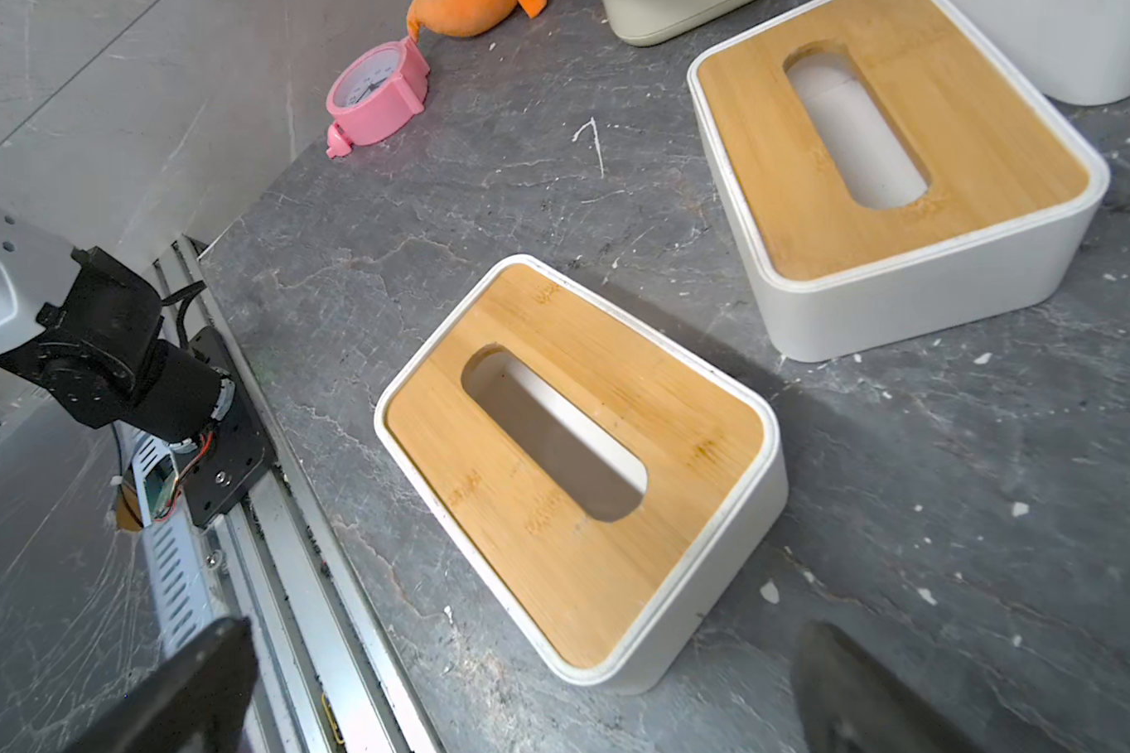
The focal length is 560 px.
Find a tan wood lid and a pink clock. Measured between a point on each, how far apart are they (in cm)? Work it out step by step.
Tan wood lid: pixel (999, 170), depth: about 22.5 cm
Pink clock: pixel (380, 90), depth: about 55.2 cm
Offset across the image: about 37.5 cm
Depth offset = 55.2 - 22.5 = 32.7 cm
Total distance = sqrt(offset across the image^2 + depth offset^2) = sqrt(37.5^2 + 32.7^2) = 49.8 cm
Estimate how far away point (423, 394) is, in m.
0.29
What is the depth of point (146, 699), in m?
0.07
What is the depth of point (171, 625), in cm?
36.2
